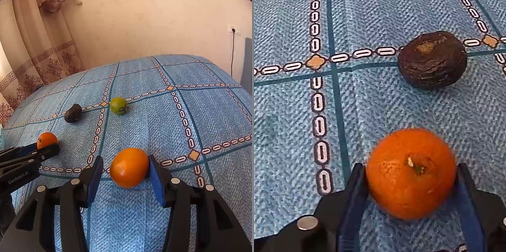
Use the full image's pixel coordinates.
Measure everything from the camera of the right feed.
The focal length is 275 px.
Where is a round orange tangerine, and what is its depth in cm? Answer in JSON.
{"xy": [412, 173], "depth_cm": 10.1}
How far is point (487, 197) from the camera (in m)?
0.093
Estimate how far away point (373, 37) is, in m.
0.184
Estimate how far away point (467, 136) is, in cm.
14.6
